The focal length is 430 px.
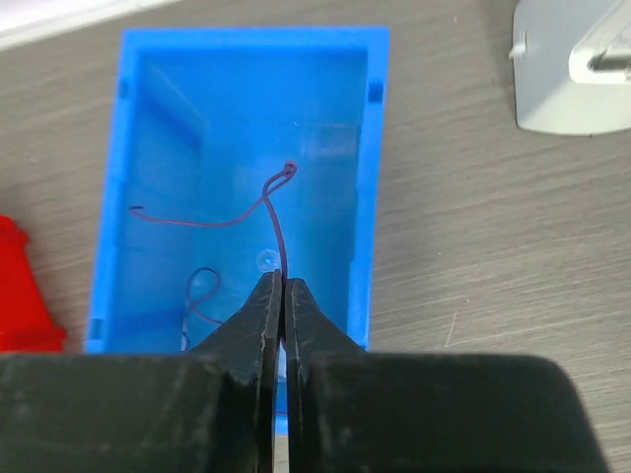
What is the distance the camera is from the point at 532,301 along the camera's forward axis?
0.313m

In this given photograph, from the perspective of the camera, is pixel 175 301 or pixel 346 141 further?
pixel 346 141

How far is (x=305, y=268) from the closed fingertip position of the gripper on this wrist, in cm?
17.7

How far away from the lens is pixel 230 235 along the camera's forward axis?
0.333 metres

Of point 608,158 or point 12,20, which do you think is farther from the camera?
point 12,20

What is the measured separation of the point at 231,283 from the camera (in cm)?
32.9

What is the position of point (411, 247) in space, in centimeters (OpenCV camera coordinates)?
(7.1, 0.8, 32.4)

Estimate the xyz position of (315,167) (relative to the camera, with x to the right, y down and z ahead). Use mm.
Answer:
(-1, -54, 332)

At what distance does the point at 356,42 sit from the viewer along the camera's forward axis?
227 mm

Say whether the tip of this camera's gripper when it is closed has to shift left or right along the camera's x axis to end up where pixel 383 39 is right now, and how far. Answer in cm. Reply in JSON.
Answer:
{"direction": "right", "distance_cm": 4.7}

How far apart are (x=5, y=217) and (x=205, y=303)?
18.0 centimetres

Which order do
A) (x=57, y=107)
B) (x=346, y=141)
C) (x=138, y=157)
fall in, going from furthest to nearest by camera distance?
(x=57, y=107), (x=346, y=141), (x=138, y=157)

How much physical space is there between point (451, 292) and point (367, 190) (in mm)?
139

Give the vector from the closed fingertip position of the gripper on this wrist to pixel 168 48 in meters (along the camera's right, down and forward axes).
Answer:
(-0.072, -0.124, 0.087)

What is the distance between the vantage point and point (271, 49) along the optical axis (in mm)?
233

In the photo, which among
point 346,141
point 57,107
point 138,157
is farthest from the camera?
point 57,107

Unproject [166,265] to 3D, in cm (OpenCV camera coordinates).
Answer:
(-10.4, 2.0, 29.1)

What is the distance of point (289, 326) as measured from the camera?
0.323 feet

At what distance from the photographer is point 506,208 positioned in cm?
32.2

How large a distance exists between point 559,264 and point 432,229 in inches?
3.63

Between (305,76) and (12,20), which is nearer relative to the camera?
(305,76)

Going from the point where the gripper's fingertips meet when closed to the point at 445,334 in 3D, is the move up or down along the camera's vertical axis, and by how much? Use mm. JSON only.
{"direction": "down", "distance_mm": 54}

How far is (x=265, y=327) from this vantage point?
0.095m

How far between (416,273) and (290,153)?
0.133 meters

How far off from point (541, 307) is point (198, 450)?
0.329 metres

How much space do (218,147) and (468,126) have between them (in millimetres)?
195

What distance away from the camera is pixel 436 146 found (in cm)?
33.1
